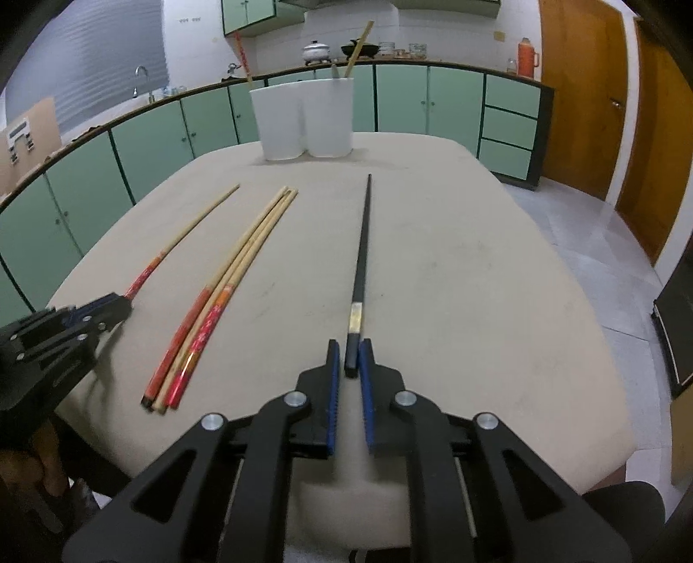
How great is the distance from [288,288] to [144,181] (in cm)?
160.2

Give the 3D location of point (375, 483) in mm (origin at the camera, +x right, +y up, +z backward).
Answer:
(11, -82, -87)

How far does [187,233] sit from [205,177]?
0.625 feet

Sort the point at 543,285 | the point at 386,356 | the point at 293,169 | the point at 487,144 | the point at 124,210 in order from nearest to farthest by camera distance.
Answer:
the point at 386,356 → the point at 543,285 → the point at 293,169 → the point at 124,210 → the point at 487,144

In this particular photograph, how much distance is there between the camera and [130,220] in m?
0.296

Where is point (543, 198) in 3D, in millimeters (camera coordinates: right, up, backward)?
(1351, 591, -1403)

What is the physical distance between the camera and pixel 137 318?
15.6 cm

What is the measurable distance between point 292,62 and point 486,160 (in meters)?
2.056

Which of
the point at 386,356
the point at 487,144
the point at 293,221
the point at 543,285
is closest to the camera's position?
the point at 386,356

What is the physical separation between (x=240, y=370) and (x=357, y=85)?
1.989 meters

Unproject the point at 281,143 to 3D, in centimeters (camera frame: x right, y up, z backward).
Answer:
(-10.4, 21.9, -36.4)

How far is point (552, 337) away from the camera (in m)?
0.127

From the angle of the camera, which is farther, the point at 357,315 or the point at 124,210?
the point at 124,210

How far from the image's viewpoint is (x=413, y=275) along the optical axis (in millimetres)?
174

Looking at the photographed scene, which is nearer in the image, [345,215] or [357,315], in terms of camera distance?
[357,315]

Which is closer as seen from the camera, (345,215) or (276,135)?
(345,215)

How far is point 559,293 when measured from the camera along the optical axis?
0.151m

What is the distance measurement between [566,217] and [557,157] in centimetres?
84.5

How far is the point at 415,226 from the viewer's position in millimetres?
217

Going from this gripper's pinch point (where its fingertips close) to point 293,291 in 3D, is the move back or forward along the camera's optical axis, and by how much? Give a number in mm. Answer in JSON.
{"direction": "forward", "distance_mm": 40}

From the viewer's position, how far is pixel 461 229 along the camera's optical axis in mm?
212

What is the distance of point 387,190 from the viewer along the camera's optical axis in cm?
27.1

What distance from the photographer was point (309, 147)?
14.69 inches

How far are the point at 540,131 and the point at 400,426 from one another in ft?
6.348

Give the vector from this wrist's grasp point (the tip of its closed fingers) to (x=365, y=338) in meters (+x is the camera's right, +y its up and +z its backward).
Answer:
(0.008, 0.009, -0.002)

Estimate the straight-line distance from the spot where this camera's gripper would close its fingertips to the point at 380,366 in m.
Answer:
0.028

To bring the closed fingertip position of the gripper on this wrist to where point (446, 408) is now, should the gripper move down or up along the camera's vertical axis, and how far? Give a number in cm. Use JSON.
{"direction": "down", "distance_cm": 2.1}
